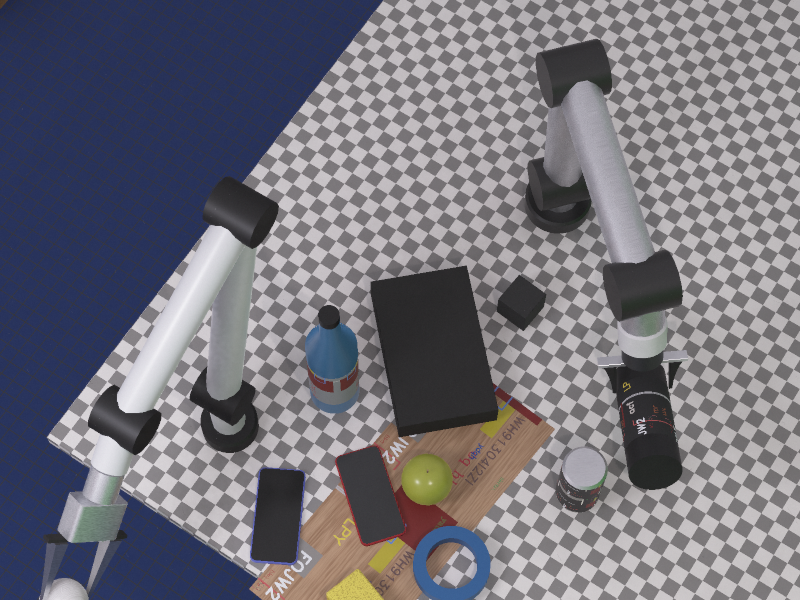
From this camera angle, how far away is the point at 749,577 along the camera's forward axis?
2.679 m

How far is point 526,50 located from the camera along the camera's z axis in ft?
9.937

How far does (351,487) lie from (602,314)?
1.584 feet

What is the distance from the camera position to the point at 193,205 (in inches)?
153.26

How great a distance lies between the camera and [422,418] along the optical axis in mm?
2721

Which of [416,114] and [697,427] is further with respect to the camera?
[416,114]

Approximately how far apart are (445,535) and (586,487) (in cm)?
22.6

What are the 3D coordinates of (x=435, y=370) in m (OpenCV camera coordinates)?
(0.054, 0.107, 2.751)

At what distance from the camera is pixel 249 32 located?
4.062 meters

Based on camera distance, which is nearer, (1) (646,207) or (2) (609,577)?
(2) (609,577)

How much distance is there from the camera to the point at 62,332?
12.388 ft

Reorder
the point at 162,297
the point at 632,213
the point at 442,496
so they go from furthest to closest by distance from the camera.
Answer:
the point at 162,297 > the point at 442,496 > the point at 632,213

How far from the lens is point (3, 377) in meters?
3.736

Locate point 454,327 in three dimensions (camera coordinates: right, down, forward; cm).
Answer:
(8.3, 4.2, 277.9)

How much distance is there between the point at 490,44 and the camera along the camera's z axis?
9.951 feet

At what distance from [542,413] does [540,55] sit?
56.1cm

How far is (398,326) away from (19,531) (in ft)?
3.924

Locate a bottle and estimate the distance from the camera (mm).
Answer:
[648, 428], 2565 mm
